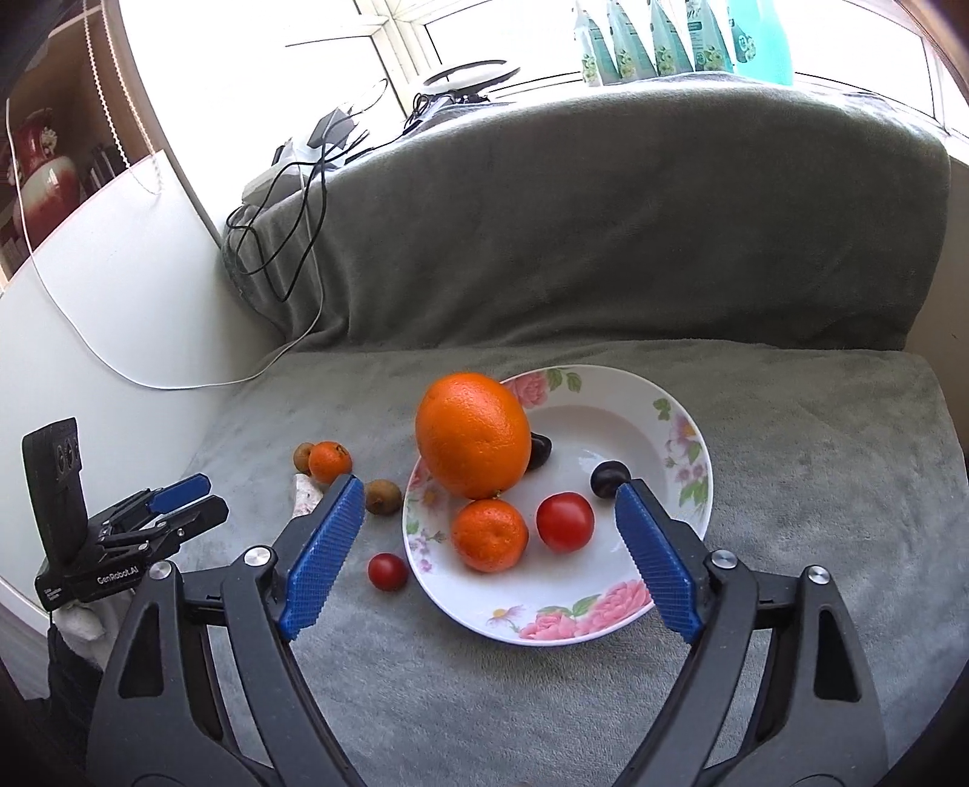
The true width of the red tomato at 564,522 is 3.1 cm.
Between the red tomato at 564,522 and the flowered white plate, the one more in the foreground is the flowered white plate.
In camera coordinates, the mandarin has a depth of 18.1 cm.
